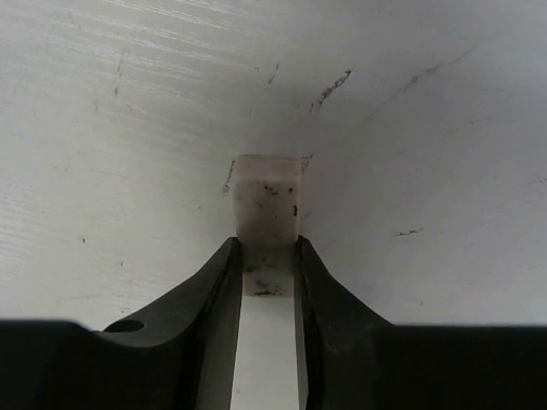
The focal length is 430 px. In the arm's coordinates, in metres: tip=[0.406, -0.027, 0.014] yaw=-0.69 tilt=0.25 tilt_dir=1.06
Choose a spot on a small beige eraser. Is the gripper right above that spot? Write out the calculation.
Small beige eraser: pixel (266, 182)
Where the gripper would land: (269, 247)
Gap right in the picture ~ 0.000 m
Gap up in the picture ~ 0.028 m
Picture right, in the arm's axes = (cos(yaw), sin(yaw)) = (cos(-0.69), sin(-0.69)) = (0.771, -0.637)
Picture up, in the arm's axes = (-sin(yaw), cos(yaw)) = (0.637, 0.771)
Move = gap right * picture right + gap up * picture up = 0.000 * (0.771, -0.637) + 0.028 * (0.637, 0.771) = (0.018, 0.022) m
Goal = tip + move = (0.406, -0.027) + (0.018, 0.022) = (0.424, -0.005) m
Distance to move = sqrt(0.018**2 + 0.022**2) = 0.028 m
Lined up (within 0.02 m)? 0.028 >= 0.02, so no
